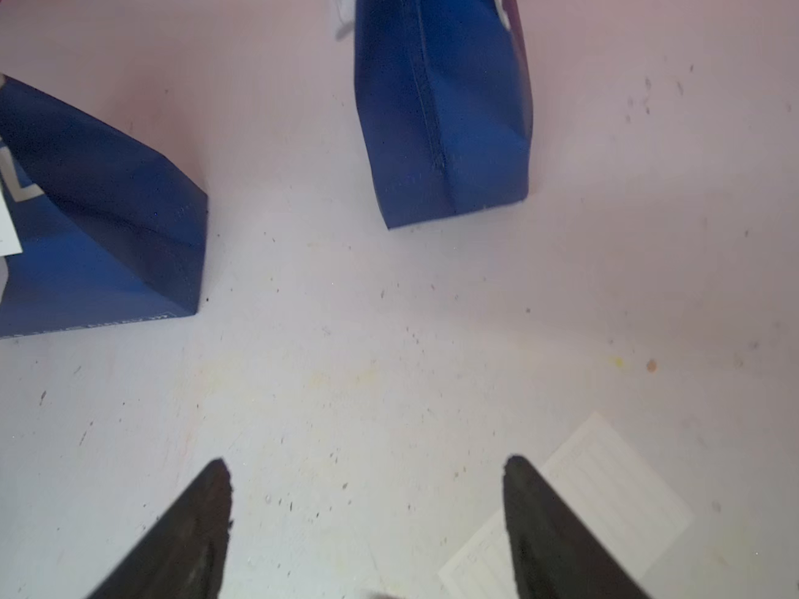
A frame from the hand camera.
Input: Which lies nearer to the arm's fingertips, the bag seen at (440, 67) or the white lined receipt seen at (636, 516)? Reply in plain English.
Output: Comparing distances from the fingertips to the bag seen at (440, 67) and to the white lined receipt seen at (636, 516), the shorter one belongs to the bag.
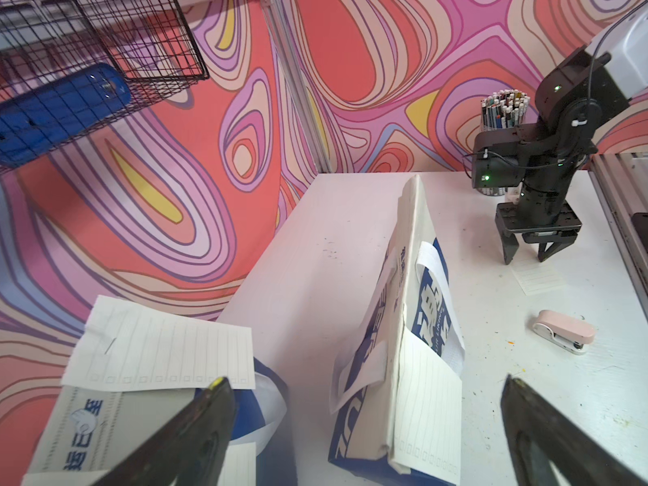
Input: Which lies nearer to the arm's fingertips, the white receipt seen at (140, 348) or the pink stapler? Reply in plain English.
Output: Comparing distances from the fingertips to the white receipt seen at (140, 348) and to the pink stapler, the shorter one belongs to the white receipt.
